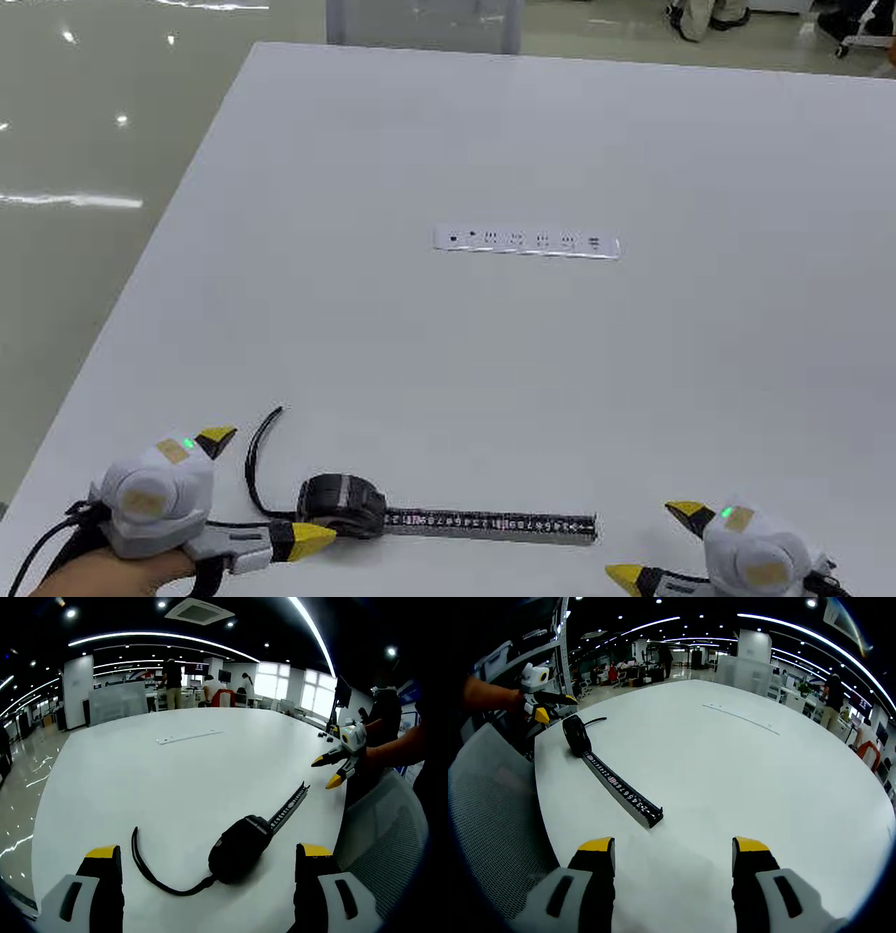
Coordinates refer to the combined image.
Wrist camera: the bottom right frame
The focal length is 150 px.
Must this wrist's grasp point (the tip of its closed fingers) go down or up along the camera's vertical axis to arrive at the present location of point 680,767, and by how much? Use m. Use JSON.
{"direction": "up", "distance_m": 0.066}

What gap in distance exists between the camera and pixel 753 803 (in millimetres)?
208

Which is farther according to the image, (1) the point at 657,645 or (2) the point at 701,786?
(1) the point at 657,645

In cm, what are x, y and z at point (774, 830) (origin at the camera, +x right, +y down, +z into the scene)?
(14.8, 9.0, 16.9)

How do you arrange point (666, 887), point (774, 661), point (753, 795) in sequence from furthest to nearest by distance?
point (774, 661), point (753, 795), point (666, 887)

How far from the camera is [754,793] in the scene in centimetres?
22.0

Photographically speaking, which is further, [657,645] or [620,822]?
[657,645]

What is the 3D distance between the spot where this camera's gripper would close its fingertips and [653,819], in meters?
0.057

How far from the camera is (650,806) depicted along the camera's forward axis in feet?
0.615

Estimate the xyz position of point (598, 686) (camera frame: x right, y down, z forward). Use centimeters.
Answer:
(-283.0, -310.2, 437.9)

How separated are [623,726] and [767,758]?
38.2 centimetres

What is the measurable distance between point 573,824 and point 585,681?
558.8cm

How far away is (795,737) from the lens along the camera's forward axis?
39.0cm

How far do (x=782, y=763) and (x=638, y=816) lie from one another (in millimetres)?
328

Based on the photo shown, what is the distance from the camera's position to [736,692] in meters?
0.760

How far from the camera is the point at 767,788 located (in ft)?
0.750

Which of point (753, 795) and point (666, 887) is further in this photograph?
point (753, 795)

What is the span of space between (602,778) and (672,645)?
679.1 cm

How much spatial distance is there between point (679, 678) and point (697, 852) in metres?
5.331

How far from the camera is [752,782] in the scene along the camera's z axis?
0.240m

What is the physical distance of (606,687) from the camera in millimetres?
4202

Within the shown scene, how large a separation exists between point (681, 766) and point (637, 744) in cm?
12.1

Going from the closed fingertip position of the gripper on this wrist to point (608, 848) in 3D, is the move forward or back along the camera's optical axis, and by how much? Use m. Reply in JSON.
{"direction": "back", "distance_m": 0.048}

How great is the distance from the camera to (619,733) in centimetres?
36.1

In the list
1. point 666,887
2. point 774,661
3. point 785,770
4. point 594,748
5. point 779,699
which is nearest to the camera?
point 666,887

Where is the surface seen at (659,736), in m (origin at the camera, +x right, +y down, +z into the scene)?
(-0.036, -0.082, 0.349)

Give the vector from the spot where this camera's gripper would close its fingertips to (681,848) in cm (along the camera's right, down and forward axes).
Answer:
(0.5, 3.3, 3.6)
